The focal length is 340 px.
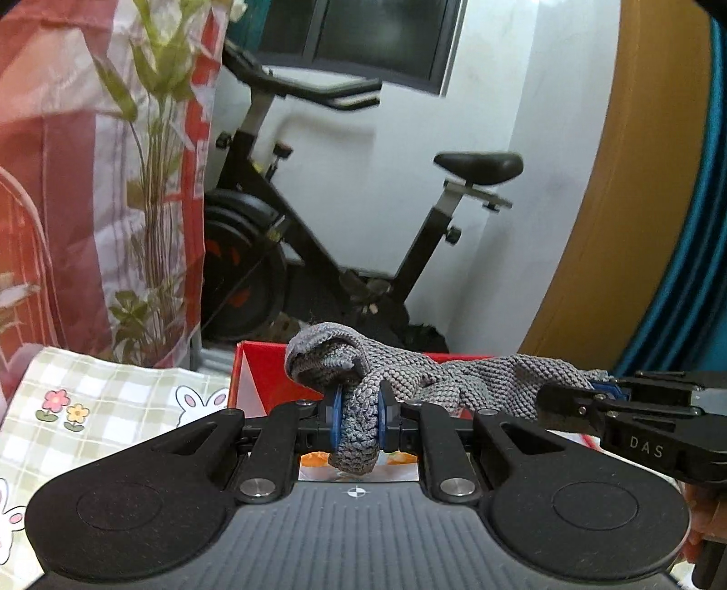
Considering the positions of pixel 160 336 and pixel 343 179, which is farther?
pixel 343 179

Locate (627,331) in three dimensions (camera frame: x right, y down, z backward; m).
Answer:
(0.685, 0.061, -0.661)

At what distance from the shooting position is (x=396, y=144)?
1.055 metres

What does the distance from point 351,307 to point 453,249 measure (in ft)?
1.880

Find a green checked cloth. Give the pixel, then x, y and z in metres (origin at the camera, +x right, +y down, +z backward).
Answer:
[91, 400], at (-0.313, 0.110, -0.298)

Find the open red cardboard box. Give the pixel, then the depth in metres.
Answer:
[264,377], 0.286 metres

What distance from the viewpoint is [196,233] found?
2.554 feet

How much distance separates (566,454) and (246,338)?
3.655ft

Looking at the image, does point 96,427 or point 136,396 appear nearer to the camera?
point 96,427

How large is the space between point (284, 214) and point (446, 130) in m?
0.625

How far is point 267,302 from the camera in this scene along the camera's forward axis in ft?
3.372

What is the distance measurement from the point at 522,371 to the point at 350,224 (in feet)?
3.414

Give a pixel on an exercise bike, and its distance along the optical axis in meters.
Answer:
(311,243), 0.947 meters

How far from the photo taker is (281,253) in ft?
3.128

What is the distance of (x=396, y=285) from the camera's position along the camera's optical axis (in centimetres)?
99.3

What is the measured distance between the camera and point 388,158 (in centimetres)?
107.7

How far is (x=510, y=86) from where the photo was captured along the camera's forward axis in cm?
91.7

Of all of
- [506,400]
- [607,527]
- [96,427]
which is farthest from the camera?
[96,427]

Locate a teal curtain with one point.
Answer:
[691, 272]

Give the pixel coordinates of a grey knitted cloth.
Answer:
[436,377]

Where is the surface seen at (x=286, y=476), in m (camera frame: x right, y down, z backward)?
(-0.015, 0.036, -0.064)

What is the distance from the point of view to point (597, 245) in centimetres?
57.4
